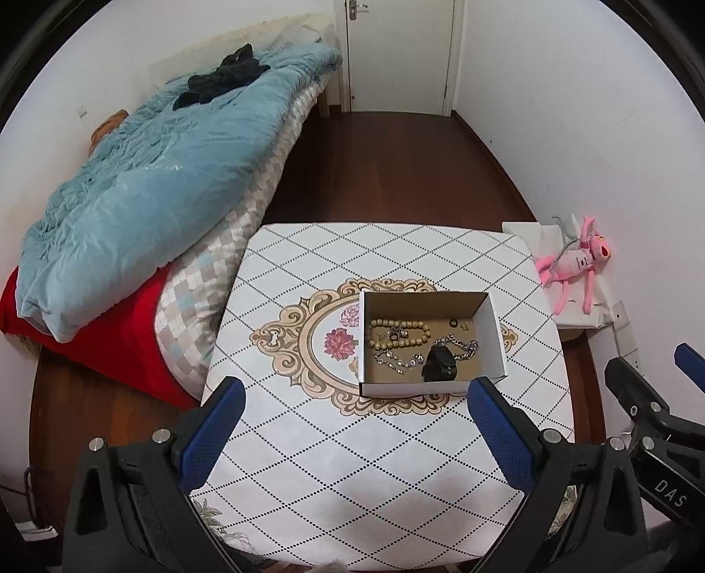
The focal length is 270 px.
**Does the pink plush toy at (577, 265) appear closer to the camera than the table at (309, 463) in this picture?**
No

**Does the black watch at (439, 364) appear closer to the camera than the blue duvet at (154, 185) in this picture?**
Yes

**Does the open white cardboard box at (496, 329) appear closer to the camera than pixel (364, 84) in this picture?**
Yes

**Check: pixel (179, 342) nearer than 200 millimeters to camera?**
No

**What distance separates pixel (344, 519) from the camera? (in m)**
About 0.253 meters from the camera.

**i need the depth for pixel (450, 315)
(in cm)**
Maybe 38.4 centimeters.

